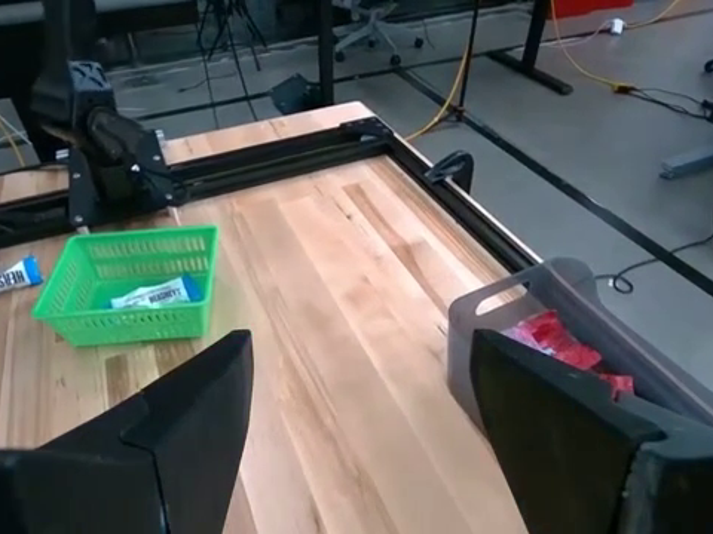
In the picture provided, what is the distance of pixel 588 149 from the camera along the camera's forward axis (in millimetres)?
2457

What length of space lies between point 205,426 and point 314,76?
3.27 m

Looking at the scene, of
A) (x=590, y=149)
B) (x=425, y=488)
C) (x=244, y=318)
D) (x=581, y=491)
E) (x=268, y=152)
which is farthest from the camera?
(x=590, y=149)

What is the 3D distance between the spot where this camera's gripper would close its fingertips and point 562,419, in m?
0.04

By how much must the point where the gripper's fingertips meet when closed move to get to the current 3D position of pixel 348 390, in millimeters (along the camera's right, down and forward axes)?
(-10, 86, 298)

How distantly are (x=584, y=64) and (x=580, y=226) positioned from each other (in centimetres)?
185.7

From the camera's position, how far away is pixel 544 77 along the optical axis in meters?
3.04

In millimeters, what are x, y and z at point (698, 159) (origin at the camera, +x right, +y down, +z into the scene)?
(1539, -487, 2271)

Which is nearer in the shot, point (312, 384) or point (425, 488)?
point (425, 488)

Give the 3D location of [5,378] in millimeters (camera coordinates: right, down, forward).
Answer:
(-314, 100, 405)

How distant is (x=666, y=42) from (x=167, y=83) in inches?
136.75

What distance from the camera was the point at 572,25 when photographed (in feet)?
12.42

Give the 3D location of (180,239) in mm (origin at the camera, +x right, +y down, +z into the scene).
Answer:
(-180, -28, 478)

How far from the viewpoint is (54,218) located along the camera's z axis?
54.9 centimetres

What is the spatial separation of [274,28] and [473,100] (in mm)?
1522

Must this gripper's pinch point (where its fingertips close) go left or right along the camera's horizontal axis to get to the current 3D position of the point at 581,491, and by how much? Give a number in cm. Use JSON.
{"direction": "right", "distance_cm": 2.9}

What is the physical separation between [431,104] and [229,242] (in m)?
2.51

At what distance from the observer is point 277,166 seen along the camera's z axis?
0.66 metres

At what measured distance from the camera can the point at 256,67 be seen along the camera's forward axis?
319.0 centimetres

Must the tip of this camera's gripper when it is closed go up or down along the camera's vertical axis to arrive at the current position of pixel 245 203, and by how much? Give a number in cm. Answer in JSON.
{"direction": "up", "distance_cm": 9.9}

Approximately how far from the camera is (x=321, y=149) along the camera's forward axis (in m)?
0.69

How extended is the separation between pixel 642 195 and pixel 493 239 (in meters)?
1.97

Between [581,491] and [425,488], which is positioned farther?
[425,488]

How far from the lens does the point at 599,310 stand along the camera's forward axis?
1.358 ft

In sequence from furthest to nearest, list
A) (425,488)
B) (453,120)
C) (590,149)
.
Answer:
(453,120) > (590,149) > (425,488)

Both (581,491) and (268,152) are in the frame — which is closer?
(581,491)

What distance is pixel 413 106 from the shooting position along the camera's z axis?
2.80 meters
